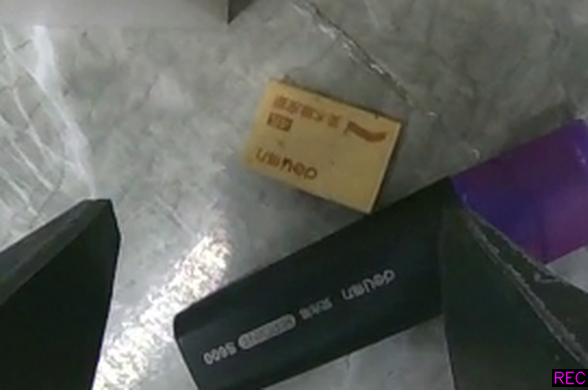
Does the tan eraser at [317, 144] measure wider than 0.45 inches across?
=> yes
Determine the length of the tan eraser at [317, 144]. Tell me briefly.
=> I make the tan eraser at [317, 144] about 1.3 inches.
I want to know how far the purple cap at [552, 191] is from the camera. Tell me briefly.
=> Around 7.2 inches.
